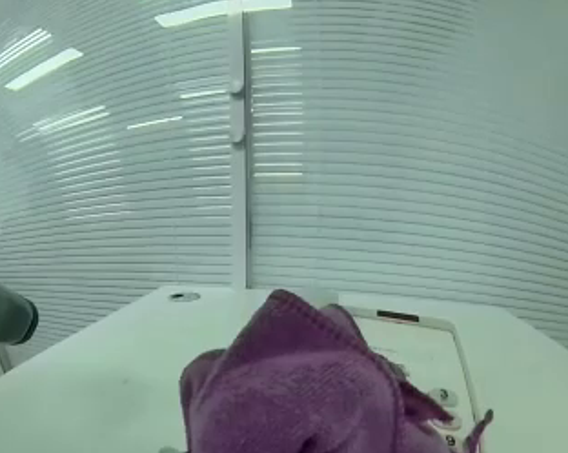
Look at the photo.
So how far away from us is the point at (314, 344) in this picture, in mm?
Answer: About 97 mm from the camera.
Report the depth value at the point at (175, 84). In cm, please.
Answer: 62.0 cm or so.
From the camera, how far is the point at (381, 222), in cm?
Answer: 62.0 cm.
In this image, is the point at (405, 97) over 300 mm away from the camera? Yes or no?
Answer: Yes.
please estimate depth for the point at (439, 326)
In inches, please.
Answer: It's roughly 18.0 in from the lens.
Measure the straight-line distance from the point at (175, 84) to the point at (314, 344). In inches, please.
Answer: Looks like 27.5 in.
